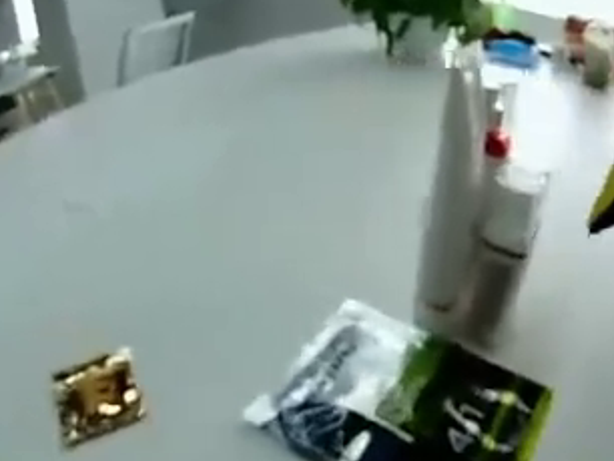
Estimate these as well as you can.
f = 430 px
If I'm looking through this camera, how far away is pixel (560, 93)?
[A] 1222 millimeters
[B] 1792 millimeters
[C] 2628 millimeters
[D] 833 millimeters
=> [D]
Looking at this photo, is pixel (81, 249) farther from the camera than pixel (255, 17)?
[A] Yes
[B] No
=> [B]
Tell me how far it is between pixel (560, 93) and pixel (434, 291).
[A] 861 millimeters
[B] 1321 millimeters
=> [A]
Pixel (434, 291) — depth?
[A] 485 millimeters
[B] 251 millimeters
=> [B]
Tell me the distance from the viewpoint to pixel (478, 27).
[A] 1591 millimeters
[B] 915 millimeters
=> [B]
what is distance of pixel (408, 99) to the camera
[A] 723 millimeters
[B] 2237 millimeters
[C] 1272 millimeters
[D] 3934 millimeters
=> [A]
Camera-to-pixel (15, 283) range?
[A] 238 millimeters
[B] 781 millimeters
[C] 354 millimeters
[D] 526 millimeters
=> [C]
